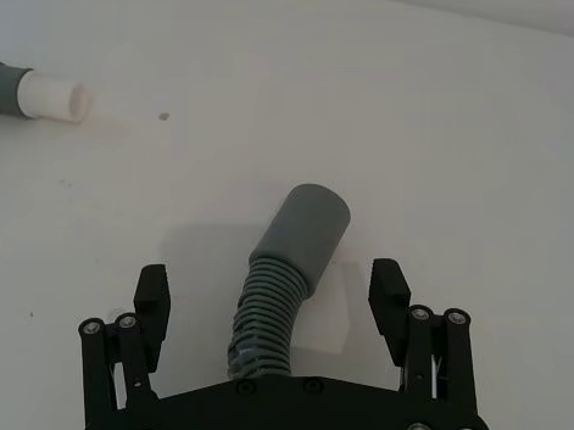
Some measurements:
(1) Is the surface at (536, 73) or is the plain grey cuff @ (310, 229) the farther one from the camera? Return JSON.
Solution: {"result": "surface at (536, 73)"}
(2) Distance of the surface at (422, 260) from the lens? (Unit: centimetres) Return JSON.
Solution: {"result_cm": 20.8}
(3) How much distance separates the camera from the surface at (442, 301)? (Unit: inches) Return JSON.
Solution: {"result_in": 7.8}
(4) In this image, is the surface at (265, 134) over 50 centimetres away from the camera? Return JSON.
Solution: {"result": false}
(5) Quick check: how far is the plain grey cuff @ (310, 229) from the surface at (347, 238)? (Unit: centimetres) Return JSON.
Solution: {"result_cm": 3.9}
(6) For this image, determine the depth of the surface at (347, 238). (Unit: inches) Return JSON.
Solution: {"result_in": 8.3}
